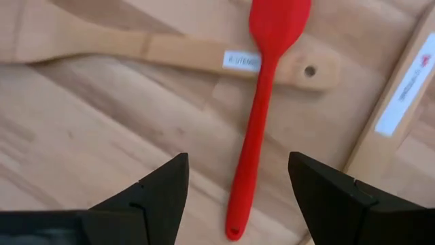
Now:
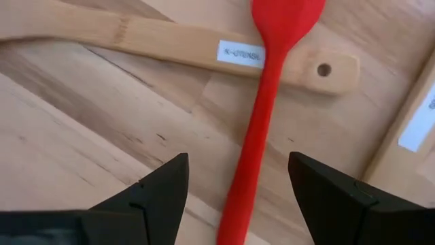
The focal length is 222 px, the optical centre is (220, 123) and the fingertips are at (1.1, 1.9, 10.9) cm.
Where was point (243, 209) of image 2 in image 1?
[247, 192]
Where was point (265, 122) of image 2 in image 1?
[263, 116]
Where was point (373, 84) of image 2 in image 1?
[353, 82]
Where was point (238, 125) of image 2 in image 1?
[241, 119]
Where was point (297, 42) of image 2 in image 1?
[287, 49]
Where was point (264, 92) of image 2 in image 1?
[260, 91]
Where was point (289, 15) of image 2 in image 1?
[279, 28]
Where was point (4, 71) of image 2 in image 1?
[57, 81]
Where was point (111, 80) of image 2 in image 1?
[139, 86]
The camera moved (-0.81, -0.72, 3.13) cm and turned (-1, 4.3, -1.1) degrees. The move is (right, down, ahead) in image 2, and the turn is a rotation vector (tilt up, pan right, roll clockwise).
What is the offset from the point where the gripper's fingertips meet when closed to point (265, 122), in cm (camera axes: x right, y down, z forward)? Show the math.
In image 1: (263, 116)
Lens distortion: small
Corrected for the turn = (263, 116) rotated by (1, -4.3, 1.1) degrees = (246, 113)
Parallax in x = 246 - 265 = -19 px
Pixels from centre = 246 - 220 = 26 px
Depth = (focal length * move right - pixels from centre * move ahead) / parallax = (222 * (-0.81) - 26 * 3.13) / (-19) = (-179.82 - 81.38) / (-19) = -261.2 / (-19) = 13.7 cm
Right of the camera = (x - centre x) * depth / focal length = (265 - 220) * 13.7 / 222 = 2.8 cm
Down from the camera = (y - centre y) * depth / focal length = (122 - 123) * 13.7 / 222 = -0.1 cm
Offset = (right, down, depth) - fingertips = (2.8, -0.1, 13.7) - (1.1, 1.9, 10.9) = (1.7, -2.0, 2.8) cm
Would the fingertips close on that exact spot? no
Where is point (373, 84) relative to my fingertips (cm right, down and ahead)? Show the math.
In image 1: (353, 82)
Lens distortion: small
Corrected for the turn = (353, 82) rotated by (1, -4.3, 1.1) degrees = (332, 82)
Parallax in x = 332 - 373 = -41 px
Pixels from centre = 332 - 220 = 112 px
Depth = (focal length * move right - pixels from centre * move ahead) / parallax = (222 * (-0.81) - 112 * 3.13) / (-41) = (-179.82 - 350.56) / (-41) = -530.38 / (-41) = 12.9 cm
Right of the camera = (x - centre x) * depth / focal length = (373 - 220) * 12.9 / 222 = 8.9 cm
Down from the camera = (y - centre y) * depth / focal length = (84 - 123) * 12.9 / 222 = -2.3 cm
Offset = (right, down, depth) - fingertips = (8.9, -2.3, 12.9) - (1.1, 1.9, 10.9) = (7.8, -4.2, 2.0) cm
Would the fingertips close on that exact spot? no
